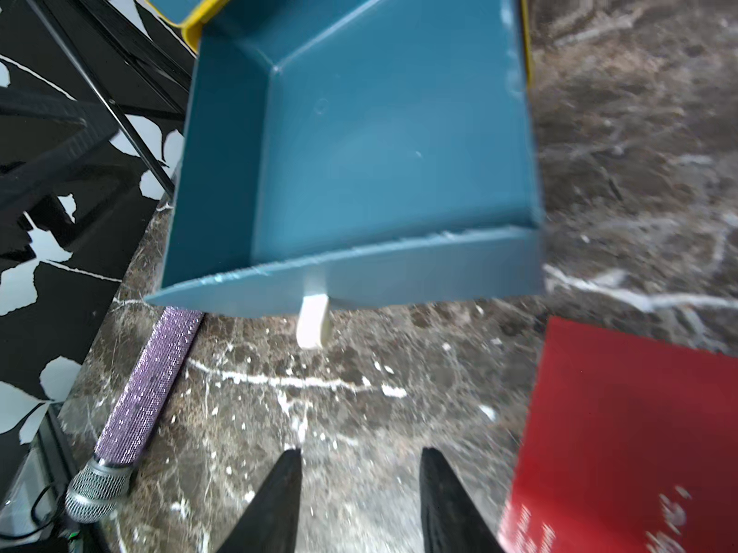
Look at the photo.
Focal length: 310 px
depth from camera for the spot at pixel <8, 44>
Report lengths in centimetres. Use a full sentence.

The distance between the lens and the spot at pixel <8, 44> is 41.8 centimetres.

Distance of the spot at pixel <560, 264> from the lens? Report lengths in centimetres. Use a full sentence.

The distance from the camera to the spot at pixel <560, 264> is 17.8 centimetres.

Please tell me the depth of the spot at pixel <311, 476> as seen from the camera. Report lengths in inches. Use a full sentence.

The estimated depth of the spot at pixel <311, 476> from the camera is 8.4 inches.

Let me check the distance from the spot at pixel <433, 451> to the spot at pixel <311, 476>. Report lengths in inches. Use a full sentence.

The vector from the spot at pixel <433, 451> to the spot at pixel <311, 476> has a length of 6.3 inches.

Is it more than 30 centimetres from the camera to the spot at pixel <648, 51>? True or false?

False

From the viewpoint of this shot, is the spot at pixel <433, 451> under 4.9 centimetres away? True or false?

False

